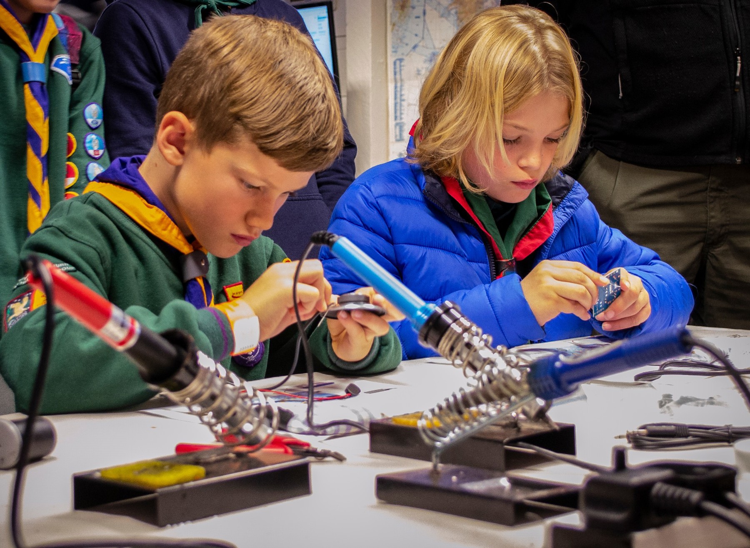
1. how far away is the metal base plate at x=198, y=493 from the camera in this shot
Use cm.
73.3 centimeters
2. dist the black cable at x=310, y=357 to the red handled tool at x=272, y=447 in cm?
19.3 centimeters
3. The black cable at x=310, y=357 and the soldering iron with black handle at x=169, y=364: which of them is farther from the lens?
The black cable
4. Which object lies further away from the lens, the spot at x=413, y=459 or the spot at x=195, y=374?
The spot at x=413, y=459
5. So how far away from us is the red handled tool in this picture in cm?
83.7 centimeters
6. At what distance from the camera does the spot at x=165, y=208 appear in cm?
122.7 centimeters
